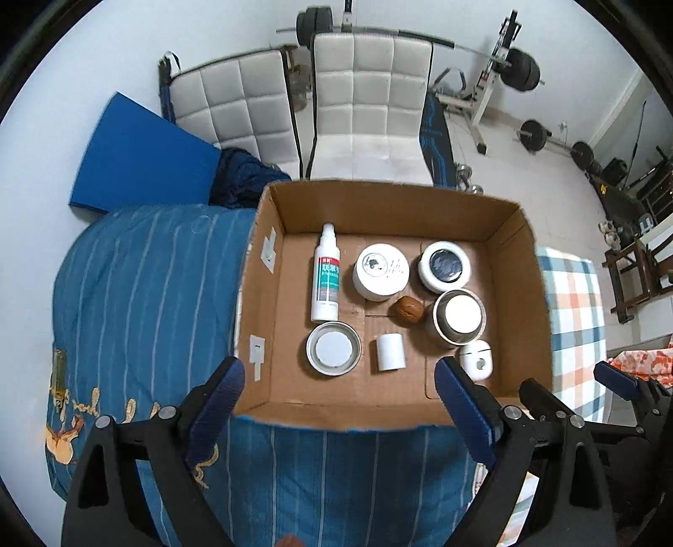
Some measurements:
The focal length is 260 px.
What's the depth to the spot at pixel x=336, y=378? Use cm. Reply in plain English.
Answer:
It's about 30.1cm away.
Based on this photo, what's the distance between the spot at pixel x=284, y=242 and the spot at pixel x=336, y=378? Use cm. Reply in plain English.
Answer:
Around 19.8cm, point to point.
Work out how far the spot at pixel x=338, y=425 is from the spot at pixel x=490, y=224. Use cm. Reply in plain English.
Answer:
Around 32.1cm.
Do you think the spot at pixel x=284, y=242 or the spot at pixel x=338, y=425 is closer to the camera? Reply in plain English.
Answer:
The spot at pixel x=338, y=425.
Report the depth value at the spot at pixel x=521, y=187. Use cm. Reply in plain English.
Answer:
Looks like 131.2cm.
